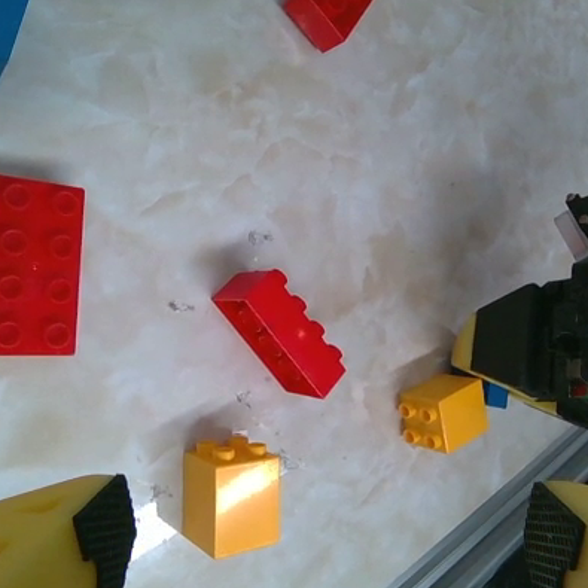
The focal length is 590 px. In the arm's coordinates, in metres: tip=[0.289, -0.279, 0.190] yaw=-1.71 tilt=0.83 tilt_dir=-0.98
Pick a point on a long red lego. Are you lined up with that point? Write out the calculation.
Long red lego: at (34, 218)
Going straight down, the gripper lands at: (46, 400)
Gap right in the image: about -0.012 m
Gap up in the image: about 0.068 m
Image right, in the arm's axes = (cos(yaw), sin(yaw)) = (cos(-1.71), sin(-1.71)) = (-0.139, -0.990)
Image up, in the arm's axes = (-sin(yaw), cos(yaw)) = (0.990, -0.139)
Move = gap right * image right + gap up * image up = -0.012 * (-0.139, -0.990) + 0.068 * (0.990, -0.139) = (0.069, 0.002) m
Goal = tip + move = (0.289, -0.279) + (0.069, 0.002) = (0.358, -0.277) m
Distance to move = sqrt(0.069^2 + 0.002^2) = 0.069 m
Lined up (within 0.02 m)? 0.069 >= 0.02, so no
